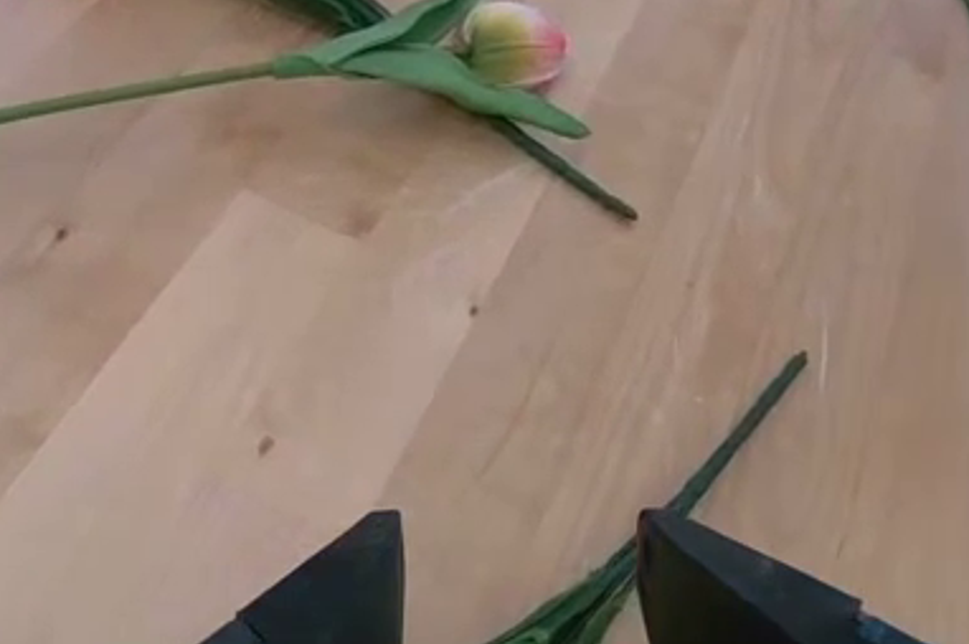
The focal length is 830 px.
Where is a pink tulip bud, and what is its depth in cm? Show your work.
Position in the image: (516, 44)
Endpoints: (460, 45), (566, 45)
Size in the image = 566 - 460 = 106 px
Actual size ≈ 4.2 cm
Depth = focal length · actual size / size in the image = 830 · 4.2 / 106 = 32.9 cm
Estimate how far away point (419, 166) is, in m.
0.31
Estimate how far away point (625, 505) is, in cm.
26.0
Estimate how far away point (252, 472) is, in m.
0.24
